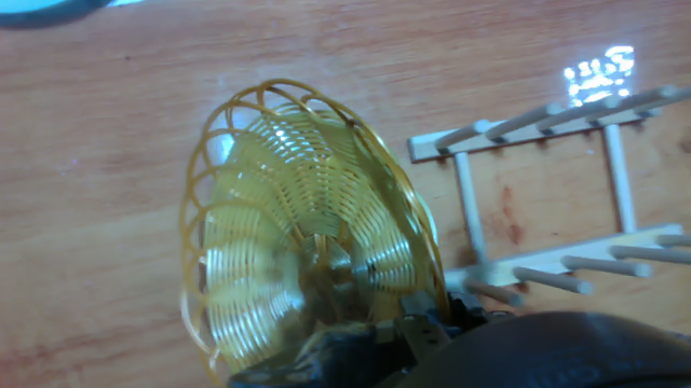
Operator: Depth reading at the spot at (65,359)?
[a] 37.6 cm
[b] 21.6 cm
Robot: [a]
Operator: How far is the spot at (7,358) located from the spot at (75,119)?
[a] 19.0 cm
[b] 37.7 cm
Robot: [a]
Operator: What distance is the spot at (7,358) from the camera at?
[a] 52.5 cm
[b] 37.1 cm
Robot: [b]
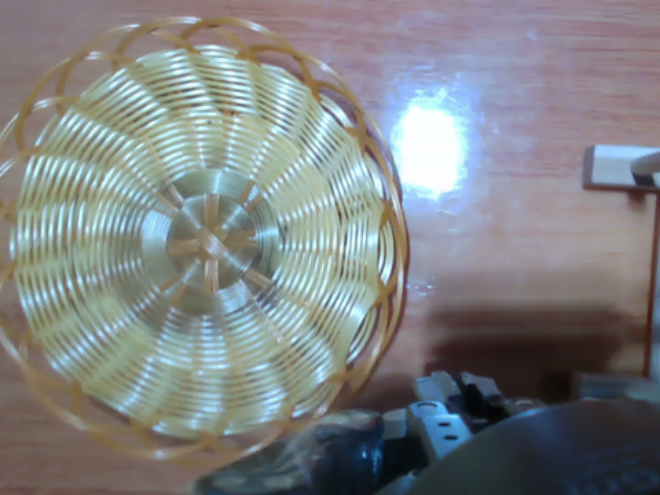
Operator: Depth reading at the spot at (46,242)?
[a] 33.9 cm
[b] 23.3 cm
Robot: [a]
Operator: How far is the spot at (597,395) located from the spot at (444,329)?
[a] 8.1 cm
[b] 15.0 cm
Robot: [a]
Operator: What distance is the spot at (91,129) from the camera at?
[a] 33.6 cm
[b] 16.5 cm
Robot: [a]
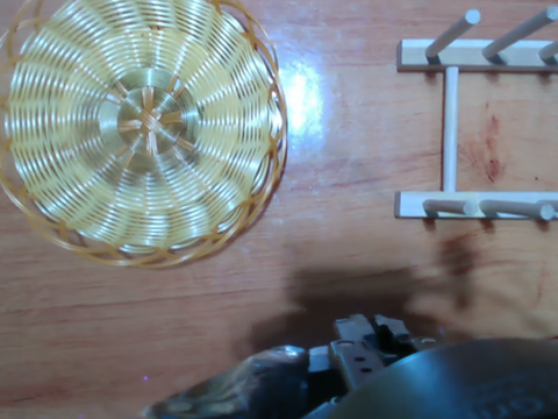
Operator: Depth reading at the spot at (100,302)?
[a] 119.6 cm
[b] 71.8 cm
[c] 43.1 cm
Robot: [c]
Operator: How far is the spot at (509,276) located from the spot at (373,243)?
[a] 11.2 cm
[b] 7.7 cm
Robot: [a]
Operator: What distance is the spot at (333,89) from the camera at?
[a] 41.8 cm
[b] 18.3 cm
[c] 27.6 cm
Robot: [a]
